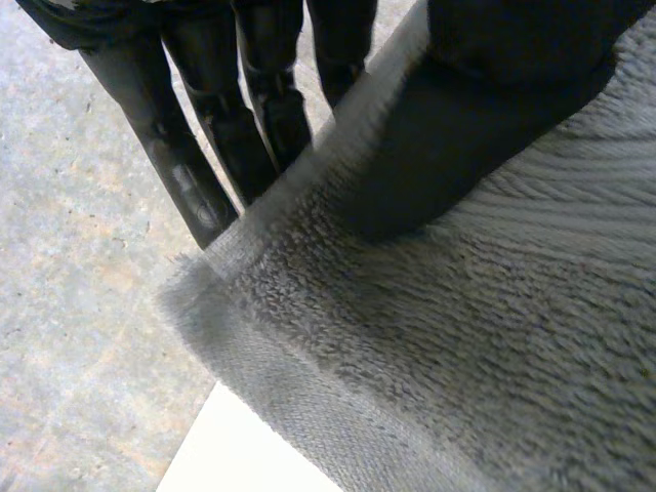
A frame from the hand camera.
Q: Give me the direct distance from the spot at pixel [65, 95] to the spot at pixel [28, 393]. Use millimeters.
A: Looks like 299 mm.
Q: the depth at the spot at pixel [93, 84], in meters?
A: Close to 0.405 m.
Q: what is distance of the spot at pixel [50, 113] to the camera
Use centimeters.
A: Maybe 39.4 cm.
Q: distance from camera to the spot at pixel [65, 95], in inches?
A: Estimated at 15.6 in.
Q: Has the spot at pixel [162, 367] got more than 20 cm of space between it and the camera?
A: yes
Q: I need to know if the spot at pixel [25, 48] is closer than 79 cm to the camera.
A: yes
